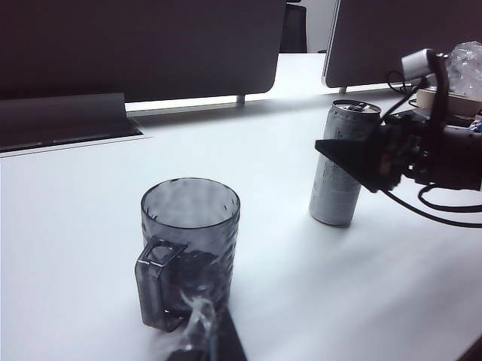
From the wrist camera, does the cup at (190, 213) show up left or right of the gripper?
left

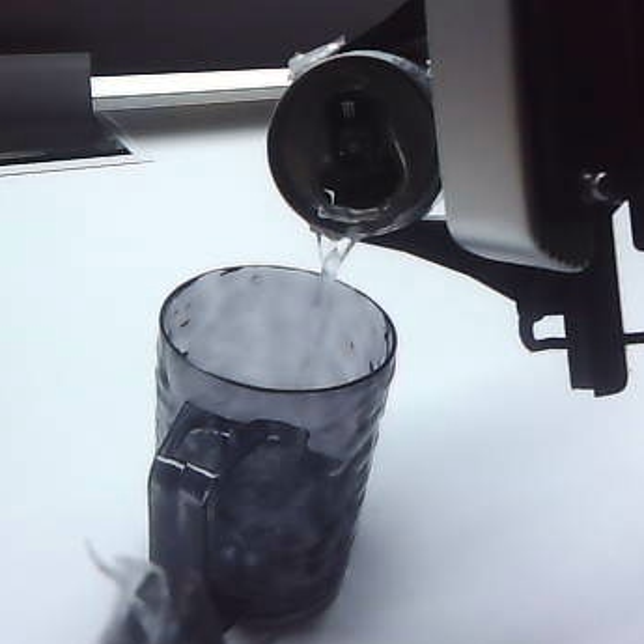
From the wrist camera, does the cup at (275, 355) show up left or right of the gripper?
right

